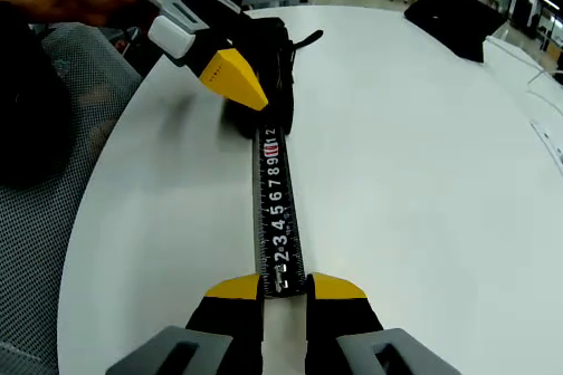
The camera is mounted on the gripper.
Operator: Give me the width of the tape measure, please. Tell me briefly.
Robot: About 2.3 centimeters.
